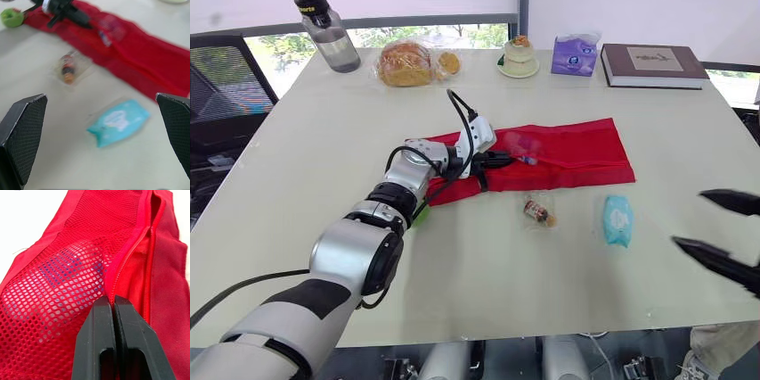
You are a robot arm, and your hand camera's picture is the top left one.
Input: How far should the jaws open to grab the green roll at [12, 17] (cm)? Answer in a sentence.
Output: A grasp on the green roll at [12, 17] requires a jaw opening of about 5.8 cm.
